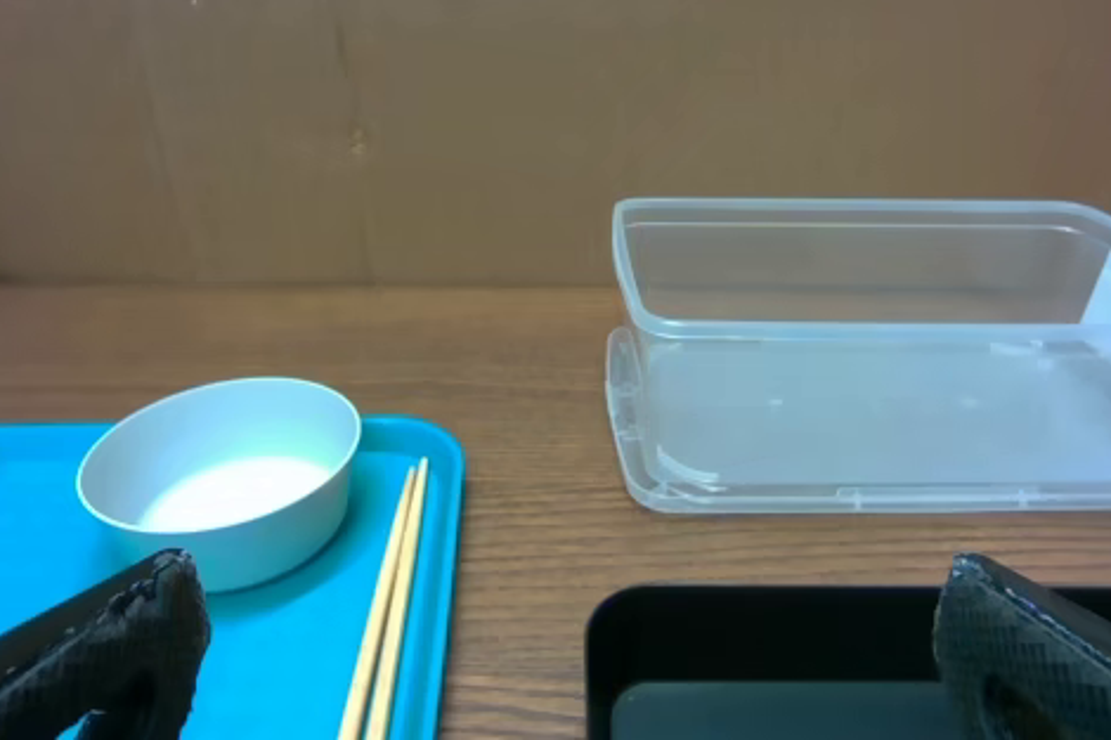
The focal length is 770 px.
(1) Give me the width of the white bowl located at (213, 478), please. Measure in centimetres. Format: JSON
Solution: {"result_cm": 11.3}
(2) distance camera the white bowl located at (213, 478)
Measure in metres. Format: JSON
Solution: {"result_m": 0.394}
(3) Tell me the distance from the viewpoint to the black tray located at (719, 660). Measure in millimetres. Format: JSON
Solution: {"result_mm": 287}
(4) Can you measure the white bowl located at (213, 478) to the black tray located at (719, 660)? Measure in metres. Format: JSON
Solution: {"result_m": 0.266}
